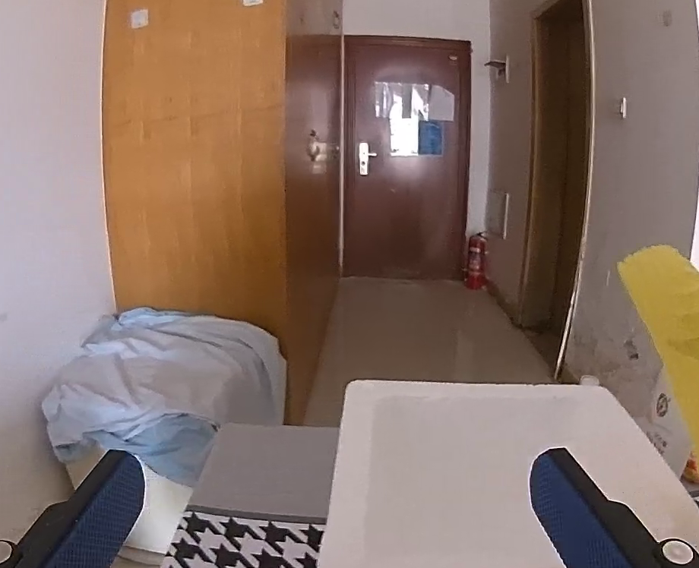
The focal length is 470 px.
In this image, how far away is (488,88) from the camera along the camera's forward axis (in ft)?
11.336

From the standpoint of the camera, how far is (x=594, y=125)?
179.9 cm

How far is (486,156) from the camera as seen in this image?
11.839 feet

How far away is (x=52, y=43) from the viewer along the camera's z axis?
0.927 m

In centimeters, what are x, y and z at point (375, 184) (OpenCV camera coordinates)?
(21.2, -79.7, 370.5)

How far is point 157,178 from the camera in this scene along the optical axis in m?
1.284

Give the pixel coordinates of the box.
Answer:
[469, 517]

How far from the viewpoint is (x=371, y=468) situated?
20.4 centimetres

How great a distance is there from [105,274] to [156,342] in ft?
1.026

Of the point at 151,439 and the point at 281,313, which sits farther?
the point at 281,313

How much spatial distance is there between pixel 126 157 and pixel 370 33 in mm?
2802

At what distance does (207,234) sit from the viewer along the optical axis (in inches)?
52.21

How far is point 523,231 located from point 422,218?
42.87 inches

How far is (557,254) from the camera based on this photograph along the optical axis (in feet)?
8.709

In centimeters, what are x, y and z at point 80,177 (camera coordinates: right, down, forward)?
(-75.9, -31.6, 115.3)

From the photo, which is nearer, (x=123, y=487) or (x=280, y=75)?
(x=123, y=487)

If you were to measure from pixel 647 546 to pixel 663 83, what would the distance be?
5.678 ft

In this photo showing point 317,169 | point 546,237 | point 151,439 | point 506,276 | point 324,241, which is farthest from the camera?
point 506,276
